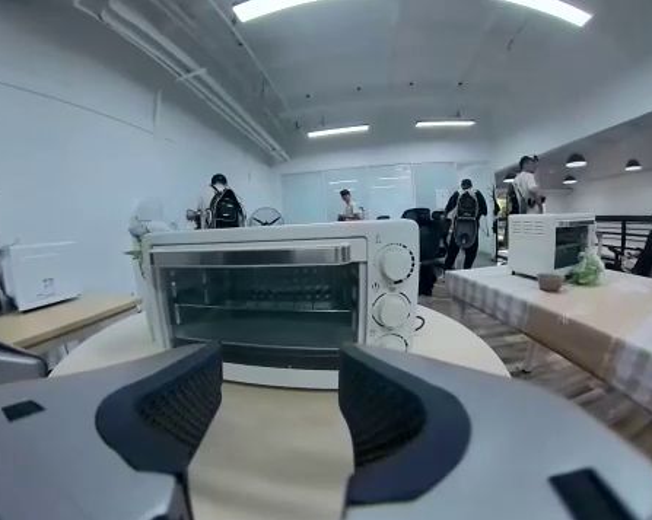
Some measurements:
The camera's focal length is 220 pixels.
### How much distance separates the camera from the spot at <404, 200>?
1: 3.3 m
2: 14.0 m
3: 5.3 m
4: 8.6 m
3

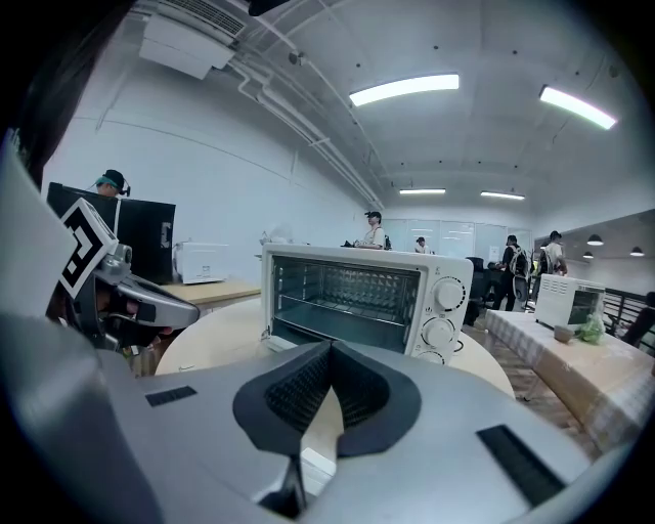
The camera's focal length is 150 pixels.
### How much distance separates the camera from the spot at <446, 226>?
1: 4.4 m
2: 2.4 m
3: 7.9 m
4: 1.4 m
1

